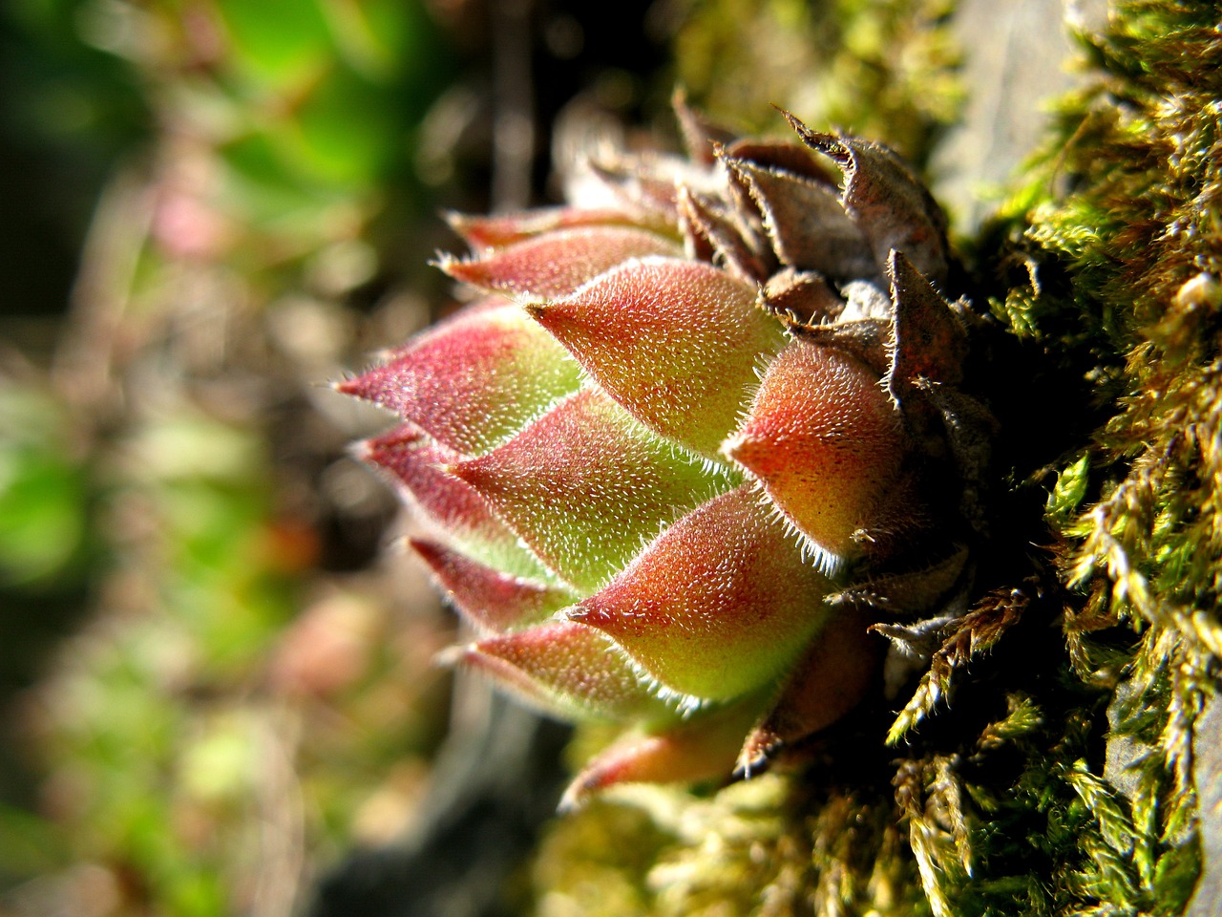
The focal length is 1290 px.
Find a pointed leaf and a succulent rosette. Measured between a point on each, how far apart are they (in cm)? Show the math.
Pointed leaf: at (589, 487), depth ≈ 5.5 cm
Succulent rosette: at (695, 443), depth ≈ 5.4 cm
Offset across the image ≈ 0.5 cm
Depth offset = 5.5 - 5.4 = 0.1 cm
Total distance = sqrt(offset across the image^2 + depth offset^2) = sqrt(0.5^2 + 0.1^2) = 0.5 cm
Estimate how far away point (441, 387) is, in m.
0.058
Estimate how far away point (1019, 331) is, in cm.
5.6
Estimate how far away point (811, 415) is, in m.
0.052
